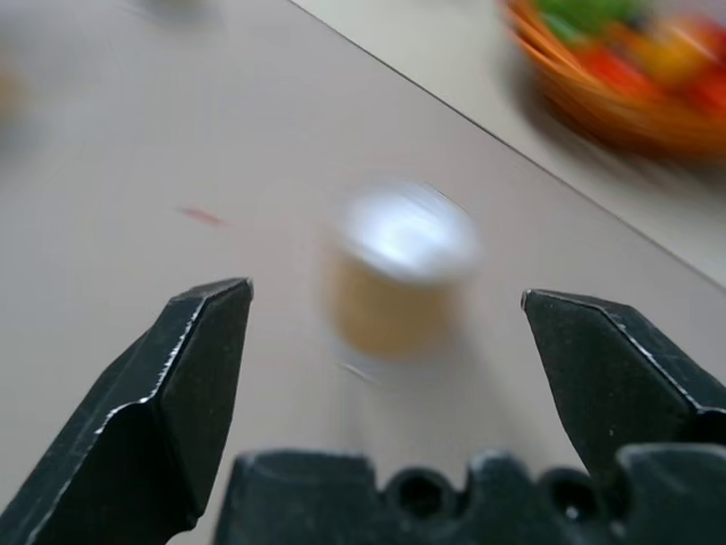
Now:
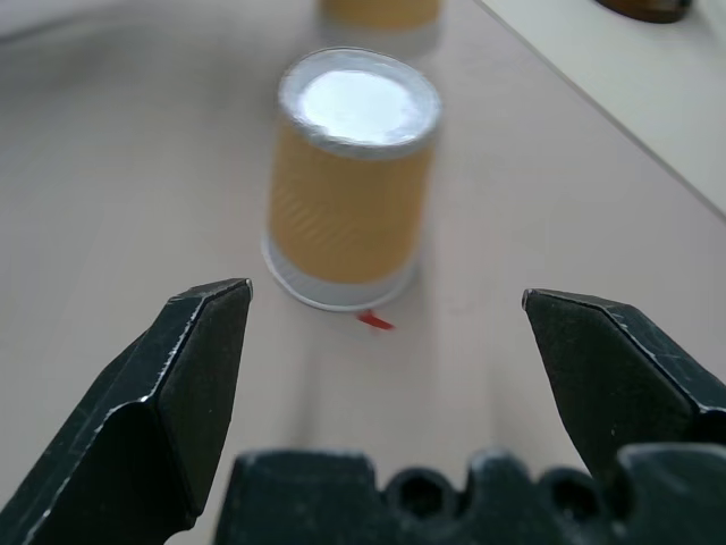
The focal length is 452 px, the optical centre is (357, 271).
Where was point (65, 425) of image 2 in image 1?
on the gripper
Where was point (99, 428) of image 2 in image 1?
on the gripper
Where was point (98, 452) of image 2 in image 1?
on the gripper
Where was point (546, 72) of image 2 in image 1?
[329, 40]
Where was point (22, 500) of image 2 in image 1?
on the gripper
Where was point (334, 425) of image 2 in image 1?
[168, 288]
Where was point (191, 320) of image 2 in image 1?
on the gripper
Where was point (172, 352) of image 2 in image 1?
on the gripper
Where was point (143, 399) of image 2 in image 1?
on the gripper
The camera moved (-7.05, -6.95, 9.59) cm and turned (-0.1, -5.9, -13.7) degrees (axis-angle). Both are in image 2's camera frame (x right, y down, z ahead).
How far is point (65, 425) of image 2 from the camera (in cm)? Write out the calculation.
Same point in image 1: it moves with the camera, so can't triangulate
Depth ≈ 5.5 cm
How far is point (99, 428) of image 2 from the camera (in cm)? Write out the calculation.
Same point in image 1: it moves with the camera, so can't triangulate
Depth ≈ 5.3 cm
